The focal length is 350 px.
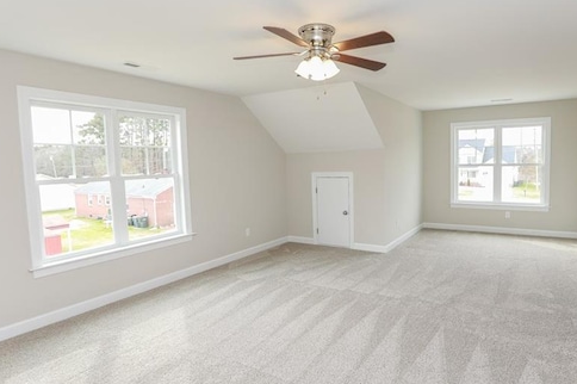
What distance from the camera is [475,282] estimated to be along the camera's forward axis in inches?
157

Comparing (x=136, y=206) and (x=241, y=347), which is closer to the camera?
(x=241, y=347)

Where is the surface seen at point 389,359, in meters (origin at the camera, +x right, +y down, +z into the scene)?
(0.77, 1.27, 2.57)

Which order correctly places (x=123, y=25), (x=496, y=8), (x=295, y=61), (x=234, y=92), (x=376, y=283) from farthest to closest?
(x=234, y=92)
(x=376, y=283)
(x=295, y=61)
(x=123, y=25)
(x=496, y=8)

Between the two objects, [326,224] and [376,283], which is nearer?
[376,283]

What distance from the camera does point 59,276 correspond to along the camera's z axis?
3.63 m

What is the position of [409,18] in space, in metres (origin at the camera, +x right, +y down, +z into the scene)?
(0.87, -1.24, 2.41)

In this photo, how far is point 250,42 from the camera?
2.94m

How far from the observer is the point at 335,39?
2.86 metres

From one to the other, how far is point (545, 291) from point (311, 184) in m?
3.75

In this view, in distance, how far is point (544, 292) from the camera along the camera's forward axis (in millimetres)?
3574

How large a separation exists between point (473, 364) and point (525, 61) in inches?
119

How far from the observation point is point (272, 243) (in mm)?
6187

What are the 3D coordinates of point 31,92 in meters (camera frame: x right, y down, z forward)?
(-2.32, -0.91, 3.43)

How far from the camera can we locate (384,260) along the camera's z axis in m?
5.07

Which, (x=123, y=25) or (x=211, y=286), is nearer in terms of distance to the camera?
(x=123, y=25)

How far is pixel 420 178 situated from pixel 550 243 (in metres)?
2.58

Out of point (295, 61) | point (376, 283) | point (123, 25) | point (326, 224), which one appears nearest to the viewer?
point (123, 25)

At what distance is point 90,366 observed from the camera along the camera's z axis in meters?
2.79

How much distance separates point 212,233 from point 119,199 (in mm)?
1379

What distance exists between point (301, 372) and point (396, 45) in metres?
2.77

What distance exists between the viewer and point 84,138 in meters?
3.88

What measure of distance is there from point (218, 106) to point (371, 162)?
2.47 m
